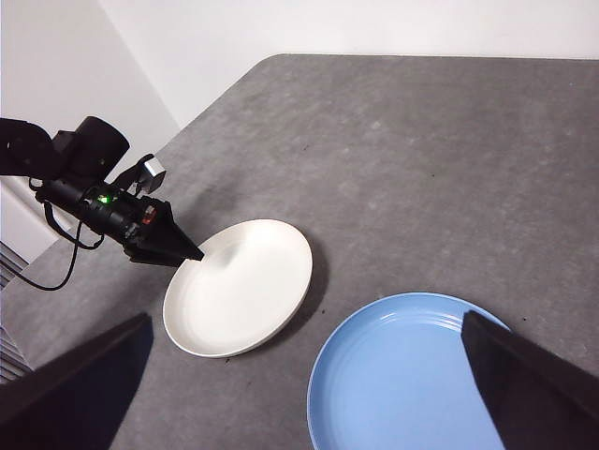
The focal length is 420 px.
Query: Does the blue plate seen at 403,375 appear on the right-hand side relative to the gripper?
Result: yep
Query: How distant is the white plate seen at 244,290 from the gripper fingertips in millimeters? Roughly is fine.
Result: 424
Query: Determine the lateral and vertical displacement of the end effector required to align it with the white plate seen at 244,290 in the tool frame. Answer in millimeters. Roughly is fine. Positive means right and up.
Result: [-79, -201]
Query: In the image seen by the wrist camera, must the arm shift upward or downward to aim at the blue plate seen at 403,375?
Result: down
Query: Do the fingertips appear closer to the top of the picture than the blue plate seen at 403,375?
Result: yep
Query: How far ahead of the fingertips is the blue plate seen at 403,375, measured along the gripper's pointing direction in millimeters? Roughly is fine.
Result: 215
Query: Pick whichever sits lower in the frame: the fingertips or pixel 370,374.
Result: pixel 370,374
